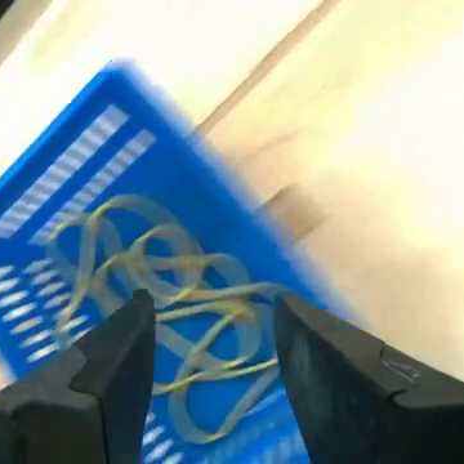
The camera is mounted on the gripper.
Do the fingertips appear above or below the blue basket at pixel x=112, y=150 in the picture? below
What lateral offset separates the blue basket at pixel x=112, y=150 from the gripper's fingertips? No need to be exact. 0.04 metres to the left
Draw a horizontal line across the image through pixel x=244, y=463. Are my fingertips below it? no
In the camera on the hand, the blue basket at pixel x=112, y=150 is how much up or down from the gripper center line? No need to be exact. 0.03 metres up
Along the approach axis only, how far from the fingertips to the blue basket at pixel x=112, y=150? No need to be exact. ~0.09 metres
